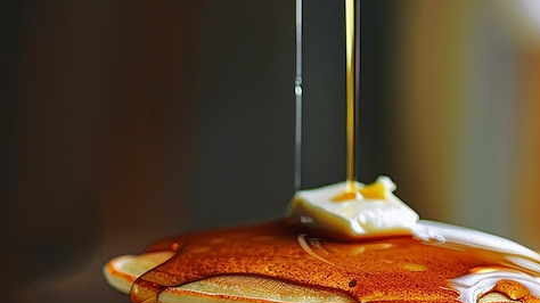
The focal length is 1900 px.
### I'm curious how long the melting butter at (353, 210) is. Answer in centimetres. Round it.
I make the melting butter at (353, 210) about 3 centimetres.

